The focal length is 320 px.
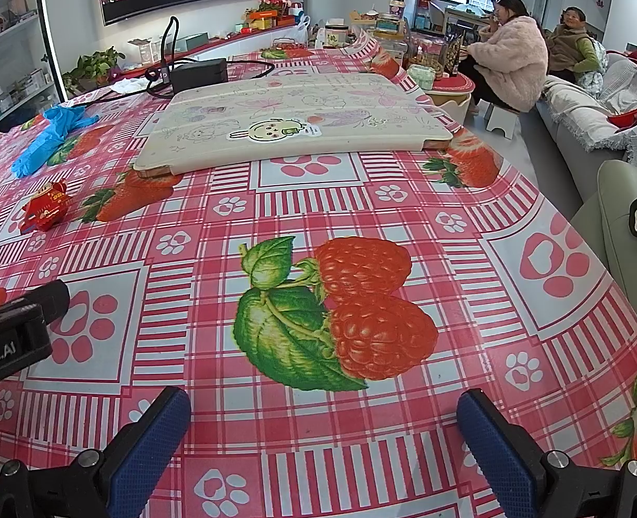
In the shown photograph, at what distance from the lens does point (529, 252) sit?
14.5cm

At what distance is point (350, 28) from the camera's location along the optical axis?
1.08m

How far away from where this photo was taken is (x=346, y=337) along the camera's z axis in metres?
0.12

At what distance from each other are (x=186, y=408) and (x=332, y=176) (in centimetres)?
16.2

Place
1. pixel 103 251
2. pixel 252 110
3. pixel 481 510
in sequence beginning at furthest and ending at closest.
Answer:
pixel 252 110, pixel 103 251, pixel 481 510

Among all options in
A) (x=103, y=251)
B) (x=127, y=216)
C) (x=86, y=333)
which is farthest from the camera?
(x=127, y=216)

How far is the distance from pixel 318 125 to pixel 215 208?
0.359 feet

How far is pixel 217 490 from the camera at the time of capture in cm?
8.5

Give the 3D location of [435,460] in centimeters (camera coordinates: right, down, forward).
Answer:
(4.1, 6.9, 9.0)

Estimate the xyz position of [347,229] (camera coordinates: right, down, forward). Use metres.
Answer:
(0.016, -0.016, 0.170)

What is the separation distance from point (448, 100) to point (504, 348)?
1.23m

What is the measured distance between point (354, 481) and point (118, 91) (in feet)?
1.82

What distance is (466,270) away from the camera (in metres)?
0.15

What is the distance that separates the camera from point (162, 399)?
0.288 feet

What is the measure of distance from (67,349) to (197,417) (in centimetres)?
8.2

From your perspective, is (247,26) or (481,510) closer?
(481,510)

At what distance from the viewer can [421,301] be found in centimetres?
13.6

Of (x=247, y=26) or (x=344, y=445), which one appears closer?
(x=344, y=445)

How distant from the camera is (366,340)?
0.409ft

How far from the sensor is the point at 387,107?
0.27 meters

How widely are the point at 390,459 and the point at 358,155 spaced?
199mm

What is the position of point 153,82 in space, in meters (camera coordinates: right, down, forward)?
(-0.236, -0.264, 0.373)

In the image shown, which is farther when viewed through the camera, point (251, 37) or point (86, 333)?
point (251, 37)
